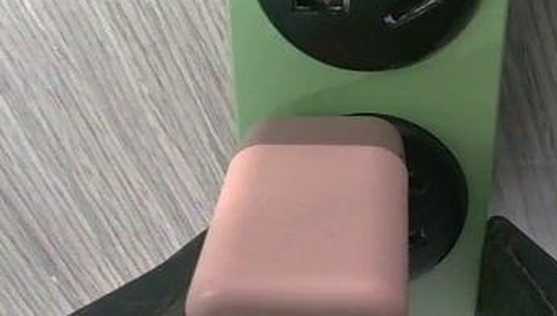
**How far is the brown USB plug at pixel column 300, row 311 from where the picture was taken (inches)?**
3.3 inches.

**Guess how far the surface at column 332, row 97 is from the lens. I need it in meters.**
0.117 meters.

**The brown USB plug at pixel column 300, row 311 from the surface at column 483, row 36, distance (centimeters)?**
5.3 centimeters.

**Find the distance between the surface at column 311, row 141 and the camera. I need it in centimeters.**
10.8 centimeters.

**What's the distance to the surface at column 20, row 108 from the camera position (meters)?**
0.171 meters.

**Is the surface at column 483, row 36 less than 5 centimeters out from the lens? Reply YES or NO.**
NO.

